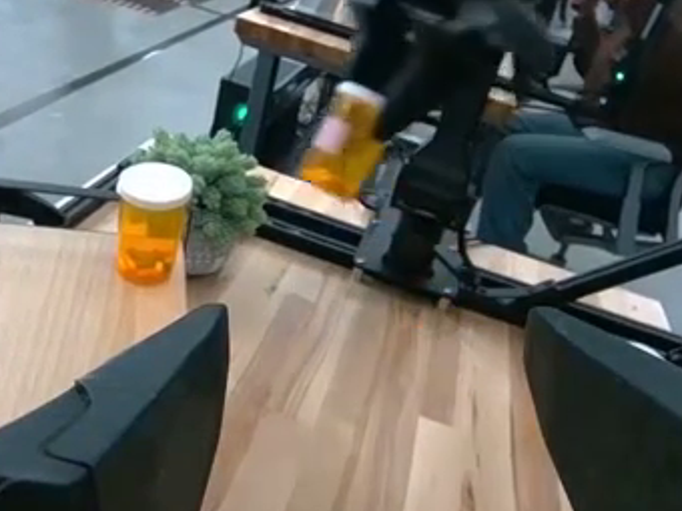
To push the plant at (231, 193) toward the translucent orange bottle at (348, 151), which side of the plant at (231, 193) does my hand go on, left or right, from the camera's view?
left
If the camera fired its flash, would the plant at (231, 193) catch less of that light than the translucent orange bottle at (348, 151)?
yes
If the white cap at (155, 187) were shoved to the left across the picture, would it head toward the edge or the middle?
the edge
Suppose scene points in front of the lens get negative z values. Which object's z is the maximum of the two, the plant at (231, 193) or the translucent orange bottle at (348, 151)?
the translucent orange bottle
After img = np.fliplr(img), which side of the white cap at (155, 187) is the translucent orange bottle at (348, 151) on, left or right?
left
